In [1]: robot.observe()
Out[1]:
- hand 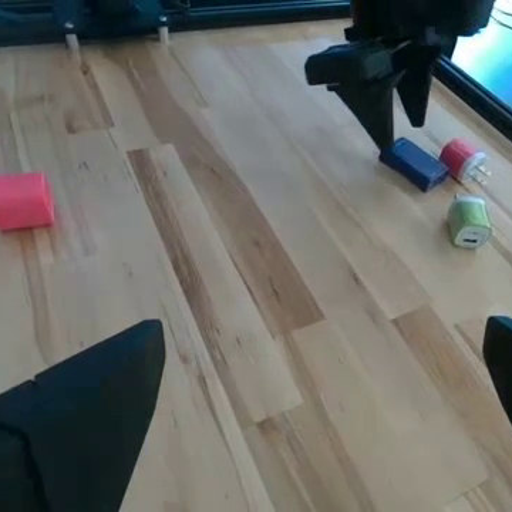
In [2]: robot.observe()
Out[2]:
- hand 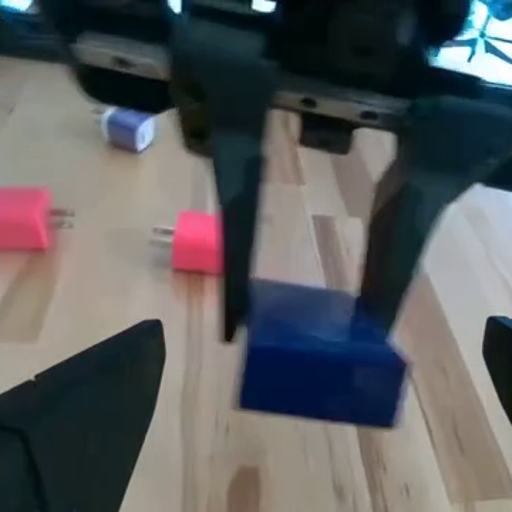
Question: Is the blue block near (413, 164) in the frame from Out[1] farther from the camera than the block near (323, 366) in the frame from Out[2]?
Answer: Yes

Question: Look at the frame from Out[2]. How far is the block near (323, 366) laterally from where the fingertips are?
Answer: 0.004 metres left

